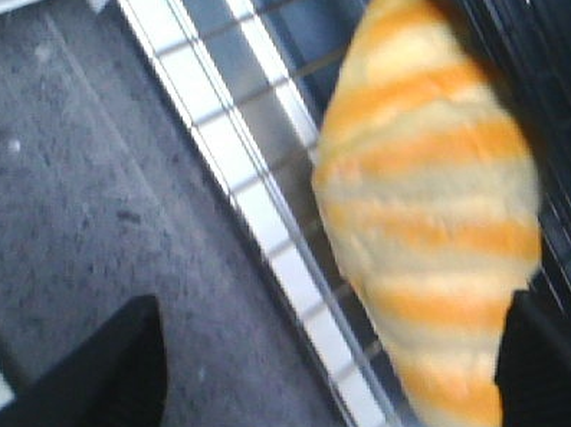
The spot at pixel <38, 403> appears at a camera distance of 87 mm.
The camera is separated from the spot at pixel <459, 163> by 194 mm.
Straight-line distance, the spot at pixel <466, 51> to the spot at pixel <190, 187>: 124 mm.
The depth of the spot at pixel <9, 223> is 247 mm.
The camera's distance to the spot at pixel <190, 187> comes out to 282 mm.
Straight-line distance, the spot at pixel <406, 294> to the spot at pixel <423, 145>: 45 mm.
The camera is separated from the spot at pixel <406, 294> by 207 mm.
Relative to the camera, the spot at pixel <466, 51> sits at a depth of 208 mm.
